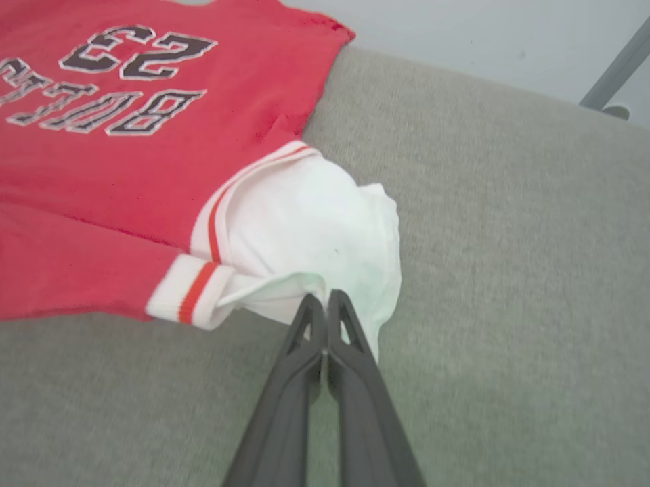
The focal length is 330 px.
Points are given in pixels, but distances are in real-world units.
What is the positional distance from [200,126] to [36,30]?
180mm

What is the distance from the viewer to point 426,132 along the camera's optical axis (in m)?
0.251

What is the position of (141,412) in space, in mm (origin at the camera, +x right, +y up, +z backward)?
(-84, -77, -148)

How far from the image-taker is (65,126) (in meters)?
0.197

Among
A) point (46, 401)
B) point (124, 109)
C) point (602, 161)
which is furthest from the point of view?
point (602, 161)

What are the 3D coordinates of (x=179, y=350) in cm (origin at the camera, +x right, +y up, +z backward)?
(-7.1, -5.2, -15.9)

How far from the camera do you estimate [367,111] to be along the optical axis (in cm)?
25.6

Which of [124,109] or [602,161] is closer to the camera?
[124,109]

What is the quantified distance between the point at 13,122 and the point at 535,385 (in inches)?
13.20

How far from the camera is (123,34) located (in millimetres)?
249

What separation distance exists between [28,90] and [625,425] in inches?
16.04

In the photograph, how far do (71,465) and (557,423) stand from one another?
22.9cm

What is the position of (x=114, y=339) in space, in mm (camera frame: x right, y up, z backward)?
(-103, -47, -158)

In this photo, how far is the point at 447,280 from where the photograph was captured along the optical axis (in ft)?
0.624

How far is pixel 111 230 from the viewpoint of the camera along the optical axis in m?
0.159

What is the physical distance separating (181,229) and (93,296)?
4.9 cm

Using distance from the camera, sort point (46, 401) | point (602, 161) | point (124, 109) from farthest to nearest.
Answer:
point (602, 161), point (124, 109), point (46, 401)

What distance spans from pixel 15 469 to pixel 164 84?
0.755 ft

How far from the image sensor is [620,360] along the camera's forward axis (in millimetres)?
186

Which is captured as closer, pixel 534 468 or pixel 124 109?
pixel 534 468

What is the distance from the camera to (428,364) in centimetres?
16.8

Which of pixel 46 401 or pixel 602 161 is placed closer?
pixel 46 401

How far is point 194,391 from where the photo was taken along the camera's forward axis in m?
0.153
